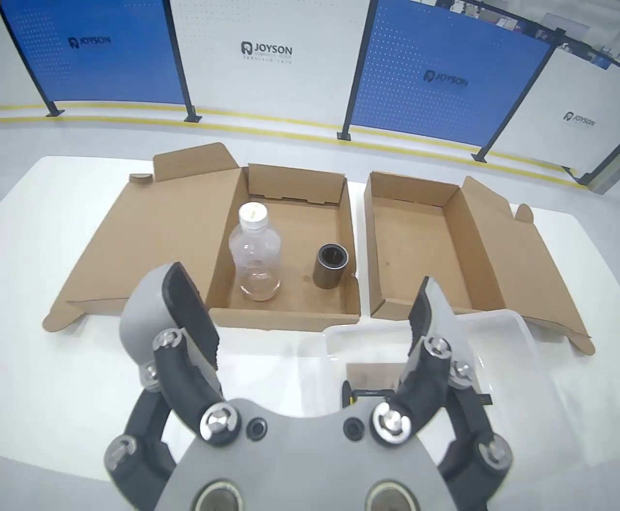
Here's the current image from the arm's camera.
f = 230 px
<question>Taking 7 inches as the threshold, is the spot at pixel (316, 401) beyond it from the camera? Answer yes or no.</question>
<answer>yes</answer>
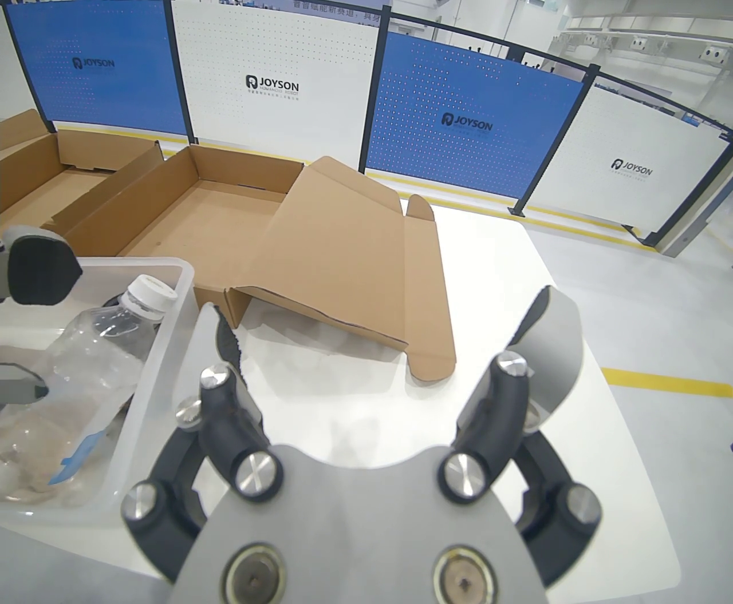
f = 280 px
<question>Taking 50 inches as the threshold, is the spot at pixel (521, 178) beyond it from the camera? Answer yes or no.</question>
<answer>yes</answer>
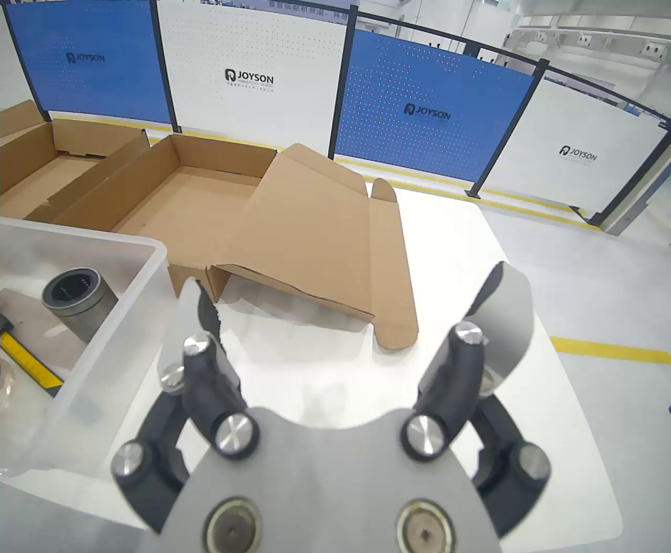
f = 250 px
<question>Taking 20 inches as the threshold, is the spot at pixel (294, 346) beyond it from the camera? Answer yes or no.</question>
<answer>no</answer>
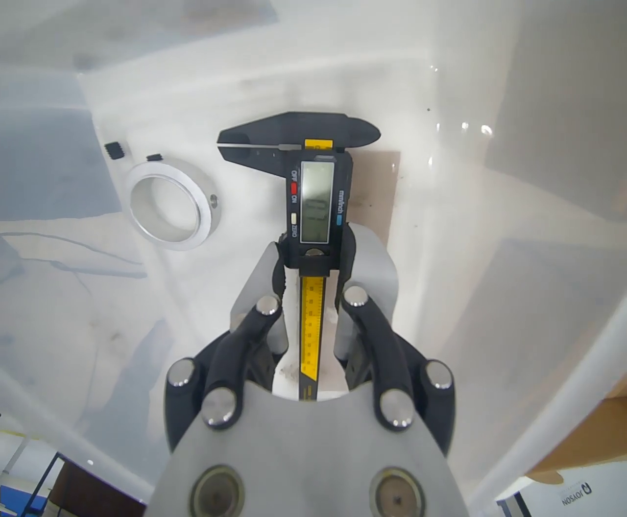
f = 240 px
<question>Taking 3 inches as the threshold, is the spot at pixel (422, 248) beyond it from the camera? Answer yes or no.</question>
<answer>yes</answer>
